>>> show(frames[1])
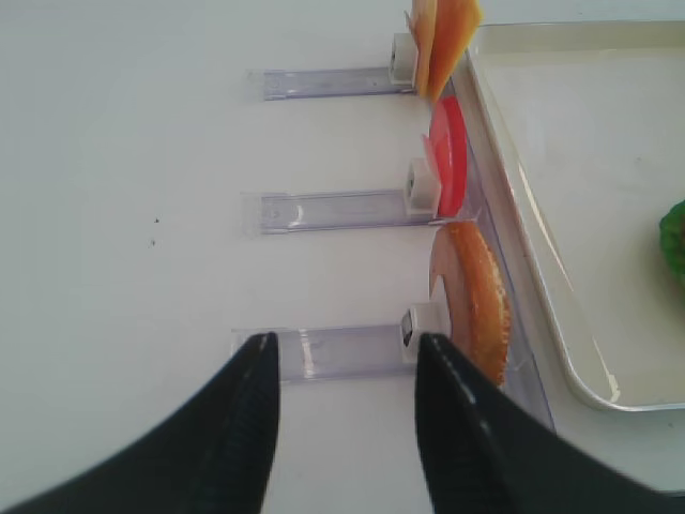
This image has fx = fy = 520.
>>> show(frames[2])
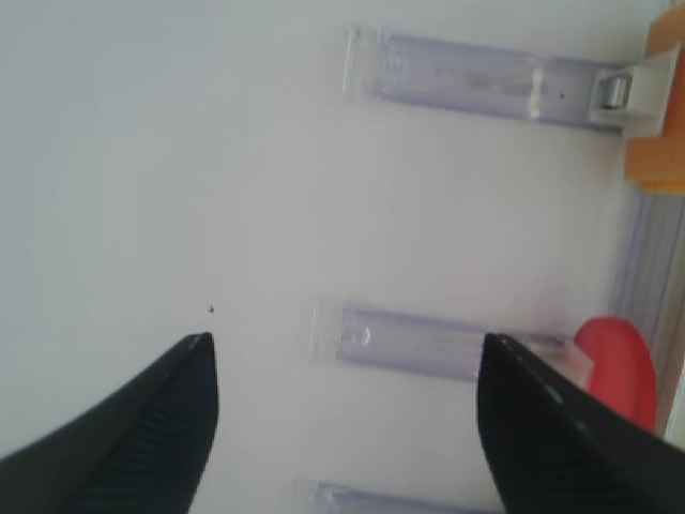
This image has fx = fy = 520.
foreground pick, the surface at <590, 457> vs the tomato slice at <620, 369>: surface at <590, 457>
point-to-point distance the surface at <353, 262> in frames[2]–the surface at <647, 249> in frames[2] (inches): 6.5
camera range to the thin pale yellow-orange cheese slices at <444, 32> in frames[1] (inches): 16.6
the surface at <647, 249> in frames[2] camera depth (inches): 11.8
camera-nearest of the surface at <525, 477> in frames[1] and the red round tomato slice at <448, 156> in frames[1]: surface at <525, 477> in frames[1]
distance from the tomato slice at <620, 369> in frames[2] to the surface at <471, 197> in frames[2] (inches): 4.6
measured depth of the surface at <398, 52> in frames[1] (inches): 17.8
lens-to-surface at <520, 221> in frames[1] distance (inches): 14.8
